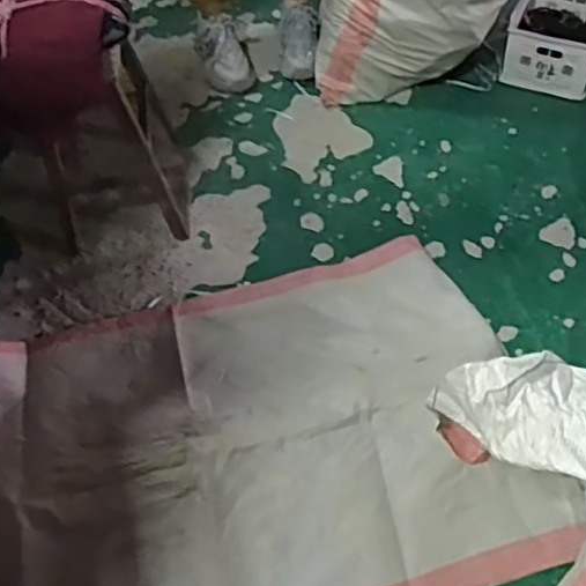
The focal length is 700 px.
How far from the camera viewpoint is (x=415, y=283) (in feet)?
4.363

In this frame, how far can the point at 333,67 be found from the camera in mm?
1616

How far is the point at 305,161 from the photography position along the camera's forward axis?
61.83 inches

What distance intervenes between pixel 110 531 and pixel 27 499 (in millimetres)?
144

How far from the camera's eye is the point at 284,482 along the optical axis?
1.161 meters

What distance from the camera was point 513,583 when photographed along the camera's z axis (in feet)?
3.418

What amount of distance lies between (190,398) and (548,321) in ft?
2.247

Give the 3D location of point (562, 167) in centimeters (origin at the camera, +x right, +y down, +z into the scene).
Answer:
(59.9, -27.8, 151.7)

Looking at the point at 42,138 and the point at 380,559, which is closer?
the point at 380,559

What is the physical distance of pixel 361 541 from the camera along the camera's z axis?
1.096 m

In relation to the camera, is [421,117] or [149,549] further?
[421,117]

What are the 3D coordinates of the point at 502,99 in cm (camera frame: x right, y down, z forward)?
(50.4, -46.2, 165.3)

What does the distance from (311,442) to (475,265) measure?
0.506 m

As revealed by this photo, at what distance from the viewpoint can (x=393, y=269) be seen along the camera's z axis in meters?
1.369

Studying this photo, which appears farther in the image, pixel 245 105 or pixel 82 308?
pixel 245 105

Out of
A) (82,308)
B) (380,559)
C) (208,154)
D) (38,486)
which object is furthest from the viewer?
(208,154)

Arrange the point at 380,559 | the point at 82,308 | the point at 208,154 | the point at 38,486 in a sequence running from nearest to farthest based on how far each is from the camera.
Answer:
1. the point at 380,559
2. the point at 38,486
3. the point at 82,308
4. the point at 208,154

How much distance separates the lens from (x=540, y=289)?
53.08 inches

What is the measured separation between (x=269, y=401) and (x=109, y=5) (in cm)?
70.1

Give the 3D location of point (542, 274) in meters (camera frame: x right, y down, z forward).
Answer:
(0.502, -0.036, 1.371)

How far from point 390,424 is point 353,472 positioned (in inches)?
4.02

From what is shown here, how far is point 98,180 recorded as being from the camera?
1603 mm

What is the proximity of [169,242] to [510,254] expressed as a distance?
70.4cm
